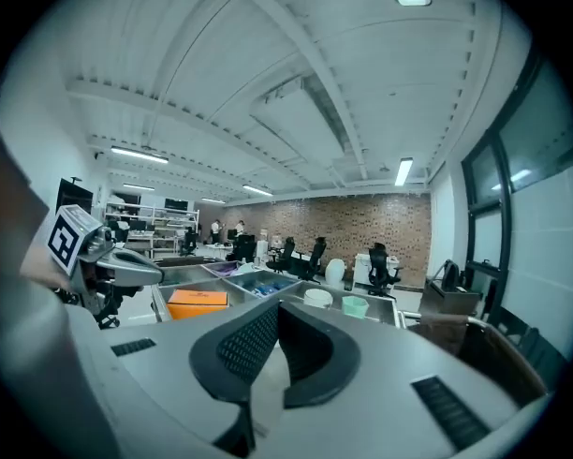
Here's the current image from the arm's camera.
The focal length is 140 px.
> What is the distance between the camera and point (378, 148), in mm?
I'd say 2202 mm.
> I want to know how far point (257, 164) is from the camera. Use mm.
About 3406 mm from the camera.
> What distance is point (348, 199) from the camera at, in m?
Point (348, 199) sits about 3.86 m away.
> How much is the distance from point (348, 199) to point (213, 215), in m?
I get 5.22 m.
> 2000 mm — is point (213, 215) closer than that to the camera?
No
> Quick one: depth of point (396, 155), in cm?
I'd say 225 cm.
